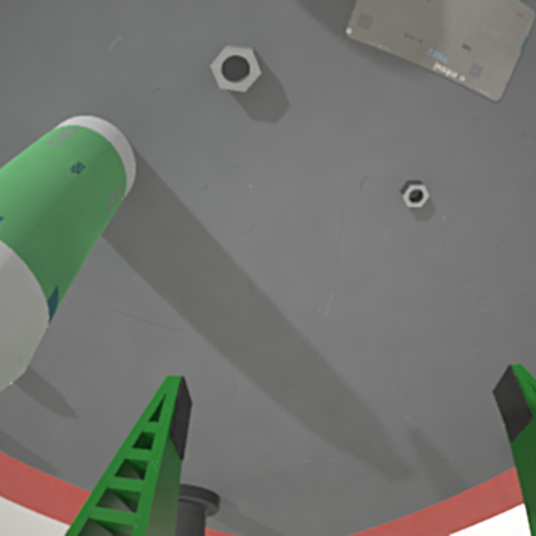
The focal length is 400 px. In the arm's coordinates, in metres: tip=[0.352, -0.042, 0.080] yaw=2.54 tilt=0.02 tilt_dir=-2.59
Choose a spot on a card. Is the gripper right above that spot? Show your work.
Card: at (448, 36)
Spot straight below the gripper: (322, 208)
Error right in the picture: about 0.055 m
Error up in the picture: about 0.095 m
Picture right, in the arm's axes = (cos(yaw), sin(yaw)) = (cos(2.54), sin(2.54)) = (-0.824, 0.566)
Picture up, in the arm's axes = (-sin(yaw), cos(yaw)) = (-0.566, -0.824)
Move = error right * picture right + error up * picture up = 0.055 * (-0.824, 0.566) + 0.095 * (-0.566, -0.824) = (-0.099, -0.047) m
Goal = tip + move = (0.352, -0.042) + (-0.099, -0.047) = (0.253, -0.089) m
Distance to move = sqrt((-0.099)^2 + (-0.047)^2) = 0.110 m
Lined up (within 0.02 m)? 0.110 >= 0.02, so no
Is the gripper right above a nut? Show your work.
Nut: at (419, 197)
Spot straight below the gripper: (322, 208)
Error right in the picture: about 0.052 m
Error up in the picture: about 0.009 m
Picture right, in the arm's axes = (cos(yaw), sin(yaw)) = (cos(2.54), sin(2.54)) = (-0.824, 0.566)
Picture up, in the arm's axes = (-sin(yaw), cos(yaw)) = (-0.566, -0.824)
Move = error right * picture right + error up * picture up = 0.052 * (-0.824, 0.566) + 0.009 * (-0.566, -0.824) = (-0.048, 0.022) m
Goal = tip + move = (0.352, -0.042) + (-0.048, 0.022) = (0.304, -0.020) m
Distance to move = sqrt((-0.048)^2 + 0.022^2) = 0.053 m
Lined up (within 0.02 m)? 0.053 >= 0.02, so no
